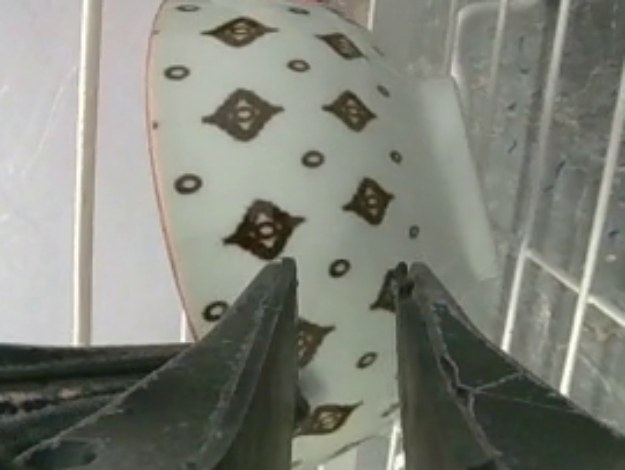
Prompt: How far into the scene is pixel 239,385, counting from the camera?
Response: Around 94 mm.

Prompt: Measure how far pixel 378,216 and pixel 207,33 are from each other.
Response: Around 51 mm.

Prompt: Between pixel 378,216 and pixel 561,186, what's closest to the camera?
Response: Pixel 378,216.

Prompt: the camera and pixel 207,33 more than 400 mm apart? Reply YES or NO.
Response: NO.

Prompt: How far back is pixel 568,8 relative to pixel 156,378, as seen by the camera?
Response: Around 172 mm.

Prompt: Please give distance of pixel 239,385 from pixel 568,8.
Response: Around 212 mm.

